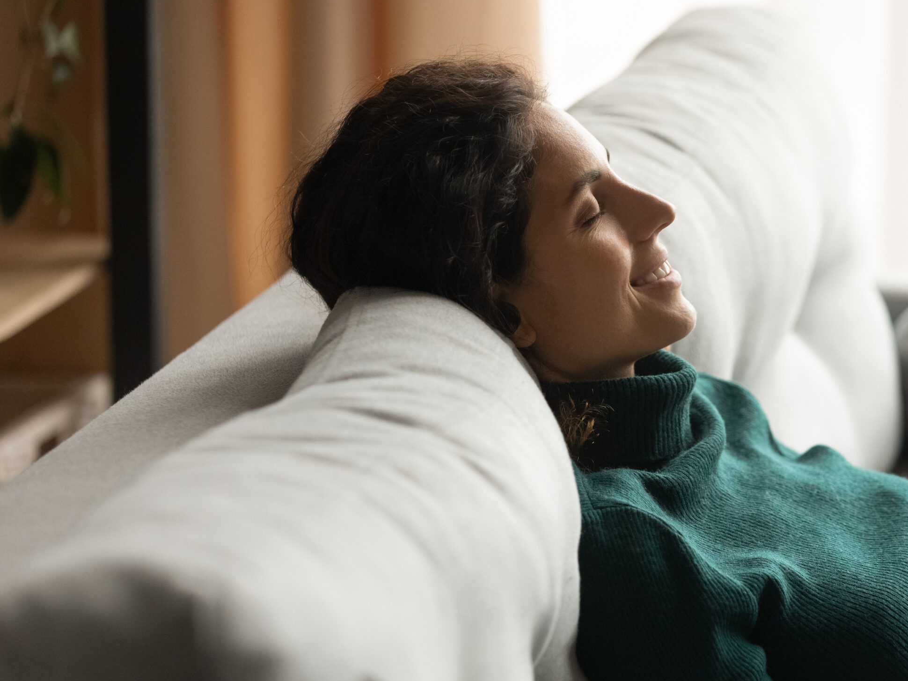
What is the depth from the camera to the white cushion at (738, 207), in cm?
223.5
